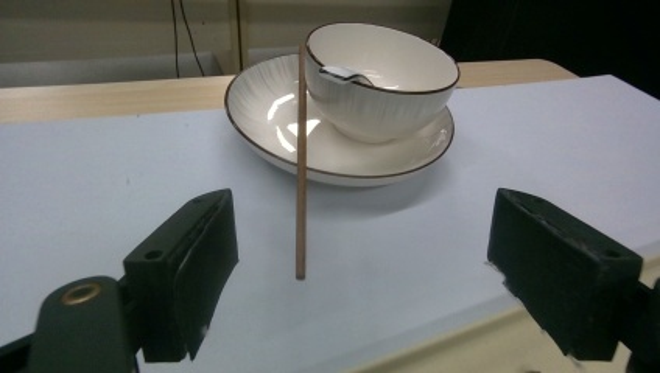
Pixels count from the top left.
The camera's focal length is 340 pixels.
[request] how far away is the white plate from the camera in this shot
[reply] 25.7 centimeters.
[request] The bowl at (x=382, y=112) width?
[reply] 10.6 centimeters.
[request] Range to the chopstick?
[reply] 21.7 centimeters.
